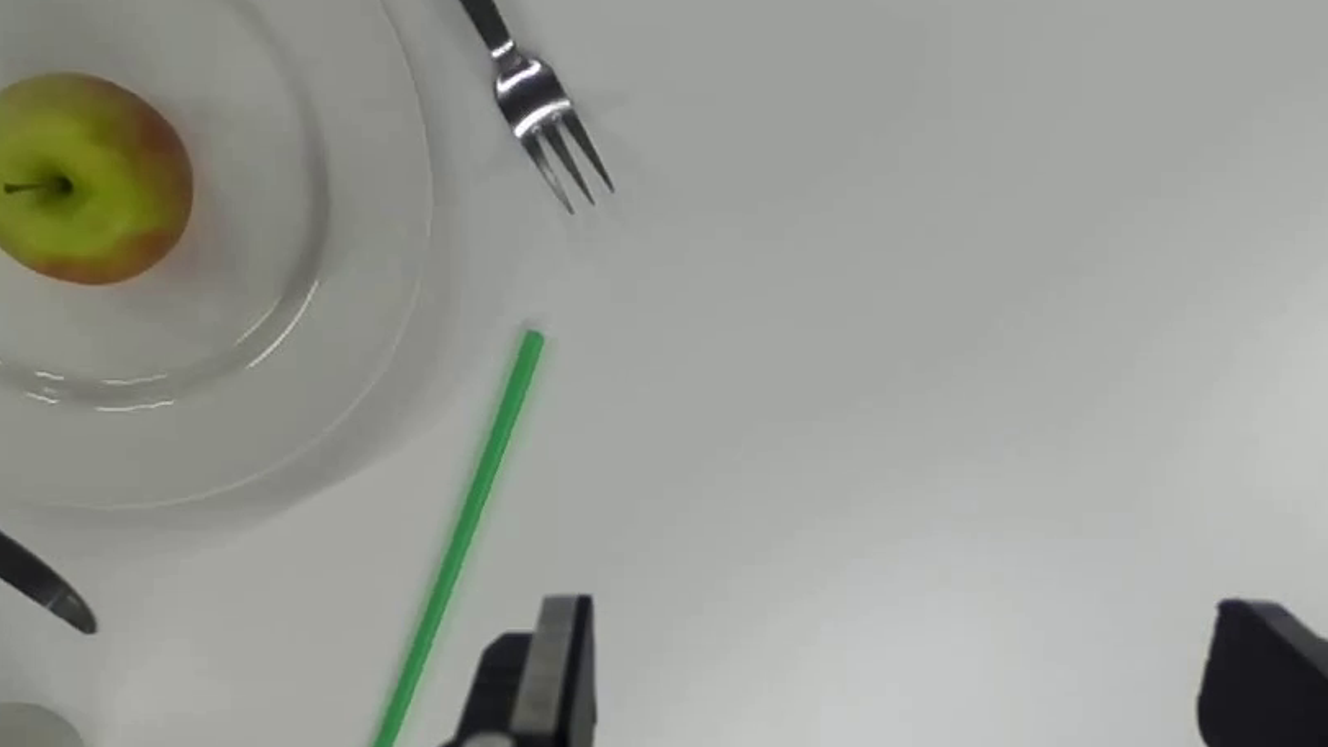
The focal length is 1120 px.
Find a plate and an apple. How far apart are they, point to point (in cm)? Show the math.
Plate: pixel (45, 390), depth ≈ 43.3 cm
Apple: pixel (74, 153), depth ≈ 34.9 cm
Offset in the image plane ≈ 8.7 cm
Depth offset = 43.3 - 34.9 = 8.4 cm
Straight-line distance = √(offset in the image plane² + depth offset²) = √(8.7² + 8.4²) = 12.1 cm
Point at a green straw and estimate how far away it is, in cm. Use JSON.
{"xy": [533, 338], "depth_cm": 46.6}
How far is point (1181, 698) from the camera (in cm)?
59.5
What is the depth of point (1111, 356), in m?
0.51
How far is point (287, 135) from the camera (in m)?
0.42
